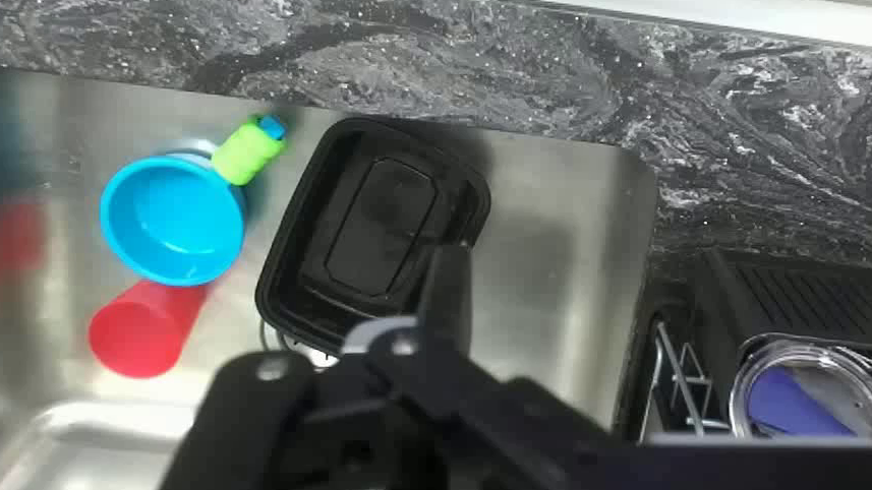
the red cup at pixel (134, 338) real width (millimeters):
70
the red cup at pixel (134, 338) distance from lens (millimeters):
634
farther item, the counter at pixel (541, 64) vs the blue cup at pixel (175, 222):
blue cup
